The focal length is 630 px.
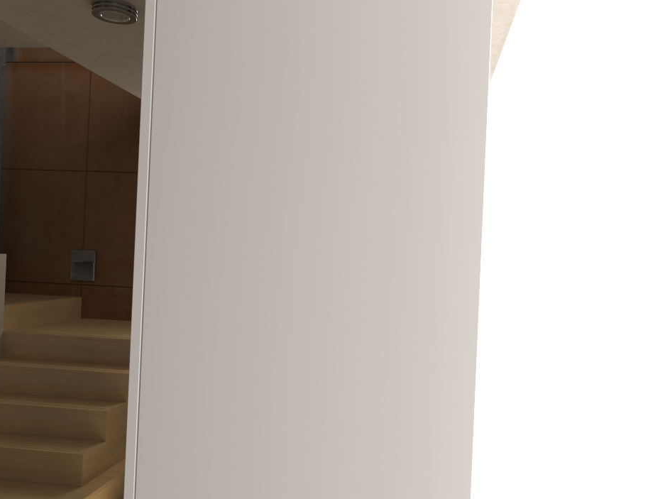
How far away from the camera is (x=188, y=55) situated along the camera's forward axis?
3.63ft

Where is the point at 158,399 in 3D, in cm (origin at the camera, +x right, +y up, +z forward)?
(-30, -26, 111)

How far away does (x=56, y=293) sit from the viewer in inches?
215

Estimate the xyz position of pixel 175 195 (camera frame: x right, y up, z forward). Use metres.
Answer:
(-0.27, 0.09, 1.11)

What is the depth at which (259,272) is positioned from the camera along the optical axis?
3.55ft

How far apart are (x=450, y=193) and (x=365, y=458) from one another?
18.3 inches

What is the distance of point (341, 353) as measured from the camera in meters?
1.06

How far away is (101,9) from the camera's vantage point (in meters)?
2.52

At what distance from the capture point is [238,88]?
109 cm

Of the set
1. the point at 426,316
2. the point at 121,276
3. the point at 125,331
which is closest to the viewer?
the point at 426,316

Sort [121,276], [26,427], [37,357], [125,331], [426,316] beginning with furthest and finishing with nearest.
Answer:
[121,276] > [125,331] > [37,357] > [26,427] > [426,316]

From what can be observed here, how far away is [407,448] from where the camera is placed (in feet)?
3.42

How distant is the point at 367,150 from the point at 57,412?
136 inches

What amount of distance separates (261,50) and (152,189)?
0.31m

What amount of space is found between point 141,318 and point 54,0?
6.48ft

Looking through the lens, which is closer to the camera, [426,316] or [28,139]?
[426,316]

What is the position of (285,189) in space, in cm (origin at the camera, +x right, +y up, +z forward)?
(-8, 10, 108)

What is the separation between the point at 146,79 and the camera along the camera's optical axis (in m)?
1.12

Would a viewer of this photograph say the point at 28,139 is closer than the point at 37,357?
No

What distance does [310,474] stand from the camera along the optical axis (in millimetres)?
1065

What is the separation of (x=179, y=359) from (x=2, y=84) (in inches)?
212

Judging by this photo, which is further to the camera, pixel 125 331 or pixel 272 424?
pixel 125 331

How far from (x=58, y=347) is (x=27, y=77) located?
257 cm
